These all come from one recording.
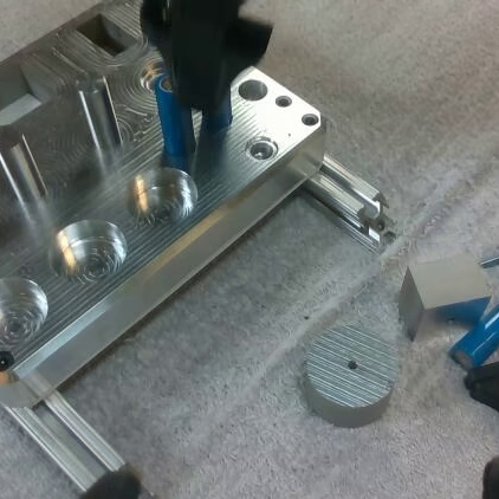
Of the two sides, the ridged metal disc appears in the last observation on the right.
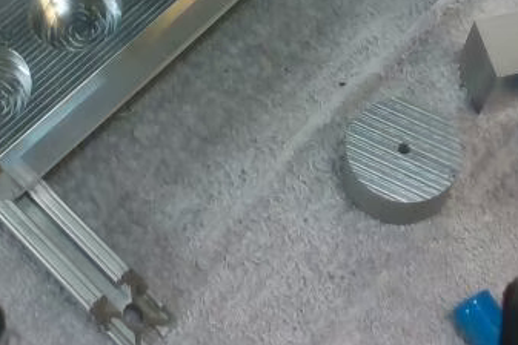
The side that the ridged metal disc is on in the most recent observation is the right.
